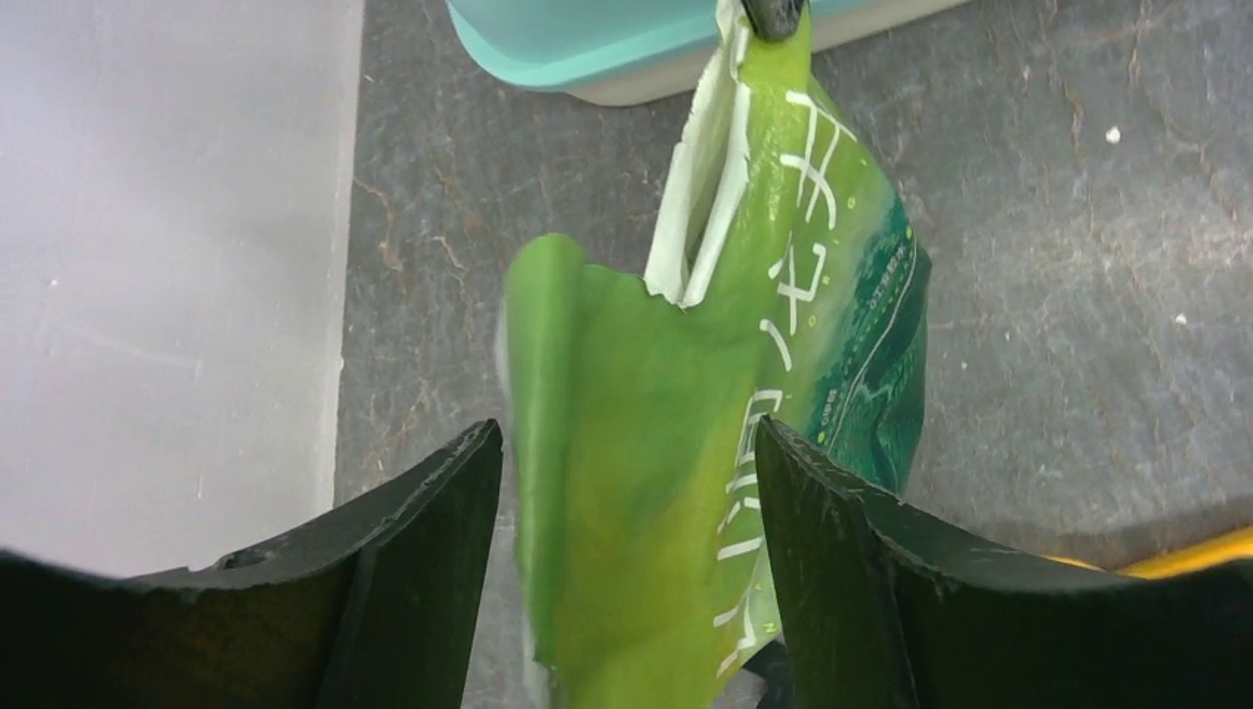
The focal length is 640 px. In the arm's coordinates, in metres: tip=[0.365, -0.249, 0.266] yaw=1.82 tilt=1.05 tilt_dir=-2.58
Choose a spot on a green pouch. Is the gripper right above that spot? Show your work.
Green pouch: at (767, 324)
Going straight down, the gripper lands at: (685, 432)
Gap right in the image ~ 0.017 m
Gap up in the image ~ 0.032 m
Image right, in the arm's axes = (cos(yaw), sin(yaw)) = (cos(1.82), sin(1.82)) = (-0.247, 0.969)
Image up, in the arm's axes = (-sin(yaw), cos(yaw)) = (-0.969, -0.247)
Move = gap right * image right + gap up * image up = 0.017 * (-0.247, 0.969) + 0.032 * (-0.969, -0.247) = (-0.035, 0.009) m
Target = tip + move = (0.365, -0.249) + (-0.035, 0.009) = (0.330, -0.240) m
Distance to move = sqrt((-0.035)**2 + 0.009**2) = 0.036 m
Lined up (within 0.02 m)? 0.036 >= 0.02, so no
